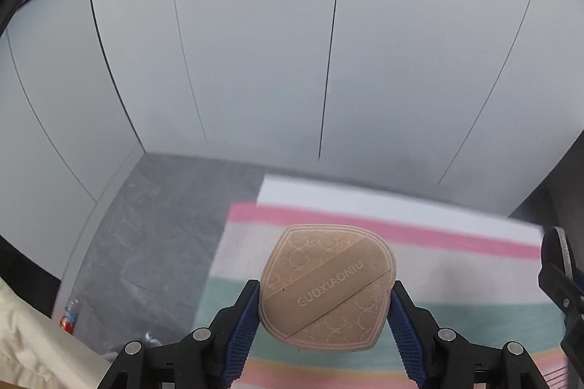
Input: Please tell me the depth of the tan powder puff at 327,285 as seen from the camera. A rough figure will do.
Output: 11 cm from the camera.
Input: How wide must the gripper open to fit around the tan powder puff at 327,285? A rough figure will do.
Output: Somewhere near 6 cm.
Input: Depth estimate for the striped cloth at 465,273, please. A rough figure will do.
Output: Around 31 cm.
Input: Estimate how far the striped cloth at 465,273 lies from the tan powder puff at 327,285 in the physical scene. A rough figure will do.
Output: Somewhere around 29 cm.
